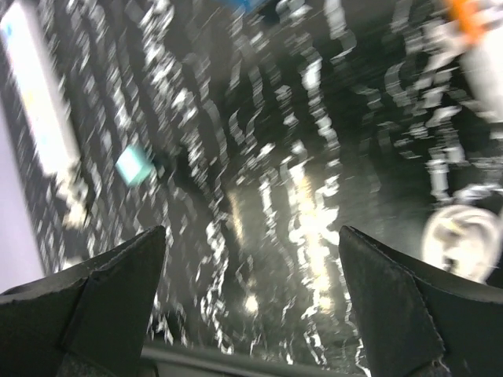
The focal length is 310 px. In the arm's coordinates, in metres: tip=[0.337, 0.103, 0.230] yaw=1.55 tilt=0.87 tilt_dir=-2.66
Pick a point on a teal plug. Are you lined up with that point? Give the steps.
Teal plug: pixel (134, 165)
Spot straight below the gripper: (352, 185)
Gap right in the picture ≈ -0.315 m
Gap up in the picture ≈ 0.019 m
Picture right, in the arm's axes = (cos(yaw), sin(yaw)) = (cos(1.55), sin(1.55)) = (0.021, 1.000)
Picture up, in the arm's axes = (-sin(yaw), cos(yaw)) = (-1.000, 0.021)
Move = gap right · picture right + gap up · picture up = -0.315 · (0.021, 1.000) + 0.019 · (-1.000, 0.021) = (-0.026, -0.315) m
New position = tip + move = (0.337, 0.103) + (-0.026, -0.315) = (0.311, -0.212) m
Length of the move = √((-0.026)² + (-0.315)²) = 0.316 m
Lined up (within 0.02 m)? 0.316 ≥ 0.02, so no
